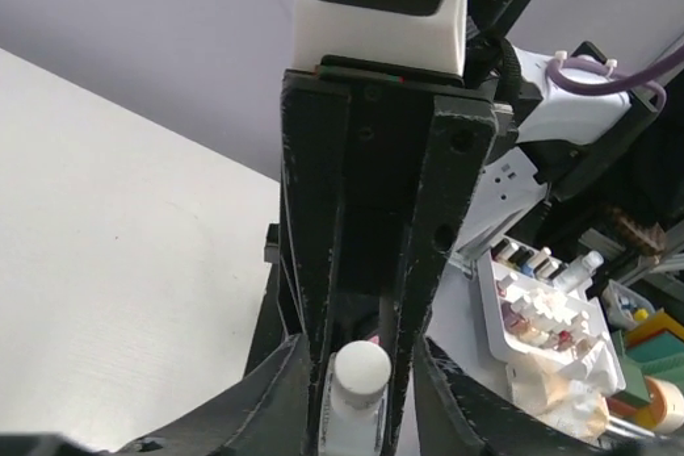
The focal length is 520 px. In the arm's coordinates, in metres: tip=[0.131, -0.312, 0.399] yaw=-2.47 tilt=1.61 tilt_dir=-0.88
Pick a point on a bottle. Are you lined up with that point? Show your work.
Bottle: at (360, 364)
Spot straight below the gripper: (359, 345)
Gap right in the image ≈ -0.001 m
Gap up in the image ≈ -0.007 m
Image right, in the arm's axes = (cos(yaw), sin(yaw)) = (cos(-2.47), sin(-2.47)) = (-0.783, -0.622)
Image up, in the arm's axes = (-sin(yaw), cos(yaw)) = (0.622, -0.783)
Move = gap right × image right + gap up × image up = -0.001 × (-0.783, -0.622) + (-0.007) × (0.622, -0.783) = (-0.004, 0.006) m
Goal = tip + move = (0.131, -0.312) + (-0.004, 0.006) = (0.127, -0.306) m
Distance to move = √((-0.004)² + 0.006²) = 0.007 m
Lined up (within 0.02 m)? 0.007 < 0.02, so yes
